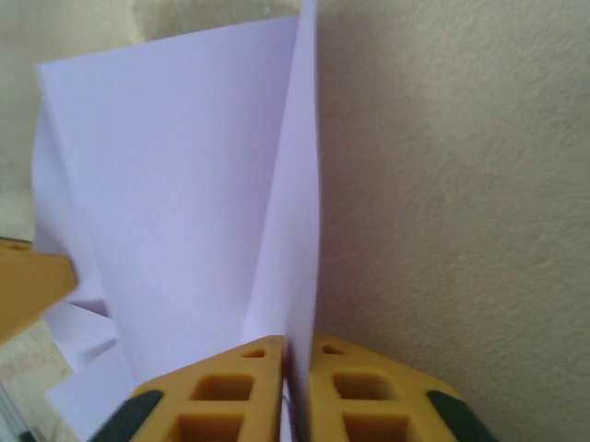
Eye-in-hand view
Question: How far apart, point to point, are the surface at (x=220, y=100) and the surface at (x=255, y=149)?
Answer: 2 cm

Question: Checking: how far is the surface at (x=554, y=77) from my camera right now?
Answer: 6 cm

Question: Camera-to-surface at (x=239, y=379) range?
Answer: 7 cm

Question: Okay, the surface at (x=584, y=173) versus the surface at (x=406, y=350): which one's closer to the camera?
Answer: the surface at (x=584, y=173)

Question: Has the surface at (x=220, y=100) got more than 6.2 cm of space between it and the camera?
Answer: yes

Question: Where along the depth axis is the surface at (x=383, y=366), counting from the camera?
Answer: 7 cm

Question: Give me the depth of the surface at (x=255, y=149).
Answer: 10 cm

